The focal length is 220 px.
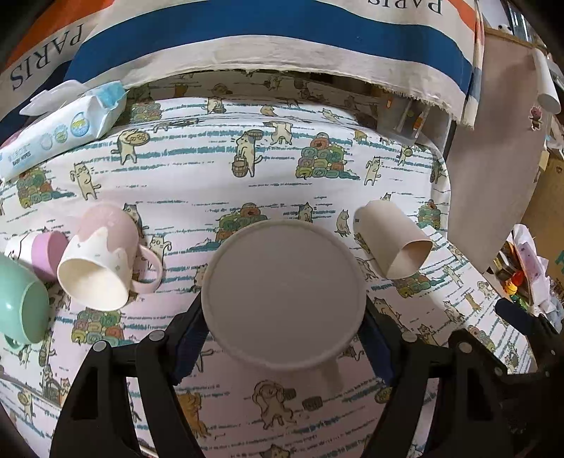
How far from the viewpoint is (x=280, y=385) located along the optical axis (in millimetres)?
149

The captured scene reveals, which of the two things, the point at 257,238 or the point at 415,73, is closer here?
the point at 257,238

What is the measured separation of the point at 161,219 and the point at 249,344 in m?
0.220

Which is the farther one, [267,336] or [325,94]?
[325,94]

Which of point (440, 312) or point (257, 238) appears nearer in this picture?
point (257, 238)

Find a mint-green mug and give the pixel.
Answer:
[21,306]

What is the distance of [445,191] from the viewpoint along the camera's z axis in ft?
1.135

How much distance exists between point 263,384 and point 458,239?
0.441 meters

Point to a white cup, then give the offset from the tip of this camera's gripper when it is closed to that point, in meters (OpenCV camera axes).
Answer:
[283, 294], offset (0.002, -0.010, -0.041)

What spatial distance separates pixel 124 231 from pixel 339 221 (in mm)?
295

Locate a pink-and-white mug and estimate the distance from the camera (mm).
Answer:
(102, 260), 137 mm

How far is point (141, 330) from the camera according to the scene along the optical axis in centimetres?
16.3

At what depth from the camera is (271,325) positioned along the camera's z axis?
82mm

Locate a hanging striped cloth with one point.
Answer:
(268, 38)

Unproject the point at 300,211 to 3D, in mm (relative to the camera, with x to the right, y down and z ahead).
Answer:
(29, -35, 306)

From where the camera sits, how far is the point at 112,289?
175mm

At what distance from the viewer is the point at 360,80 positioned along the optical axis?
246 mm

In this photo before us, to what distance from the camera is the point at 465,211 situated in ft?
1.037

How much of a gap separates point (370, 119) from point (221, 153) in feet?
1.013

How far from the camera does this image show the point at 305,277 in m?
0.094

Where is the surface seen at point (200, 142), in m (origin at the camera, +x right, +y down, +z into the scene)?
(-0.084, -0.097, 0.200)

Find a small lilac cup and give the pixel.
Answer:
(42, 252)
